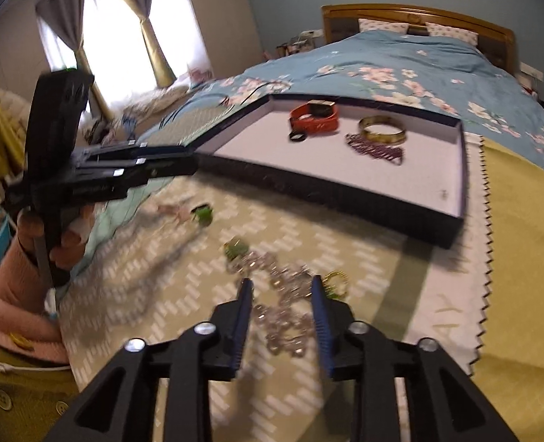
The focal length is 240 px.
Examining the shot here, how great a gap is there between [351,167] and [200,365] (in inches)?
8.42

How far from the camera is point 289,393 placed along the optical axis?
0.10 metres

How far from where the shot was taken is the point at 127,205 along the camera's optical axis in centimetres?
27.6

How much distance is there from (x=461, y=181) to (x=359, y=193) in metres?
0.11

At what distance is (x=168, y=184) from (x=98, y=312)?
18.0 cm

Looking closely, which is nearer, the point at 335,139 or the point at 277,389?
the point at 277,389

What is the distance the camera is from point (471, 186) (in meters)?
0.17

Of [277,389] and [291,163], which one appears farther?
[291,163]

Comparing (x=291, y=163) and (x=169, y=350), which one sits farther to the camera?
(x=291, y=163)

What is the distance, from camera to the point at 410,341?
4.12 inches

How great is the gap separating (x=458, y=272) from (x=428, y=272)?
0.03m

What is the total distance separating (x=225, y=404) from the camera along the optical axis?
0.341ft

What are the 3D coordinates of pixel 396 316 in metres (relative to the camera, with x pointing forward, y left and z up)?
(0.118, -0.074, -0.056)

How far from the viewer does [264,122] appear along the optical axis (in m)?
0.34

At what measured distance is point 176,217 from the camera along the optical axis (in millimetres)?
230

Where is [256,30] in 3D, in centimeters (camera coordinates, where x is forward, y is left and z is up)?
(220.8, 21.1, 234.6)

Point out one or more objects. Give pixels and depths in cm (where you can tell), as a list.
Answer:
- clear crystal bracelet (287,307)
- green stone (335,282): 14.5 cm

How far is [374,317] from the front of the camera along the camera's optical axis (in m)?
0.12
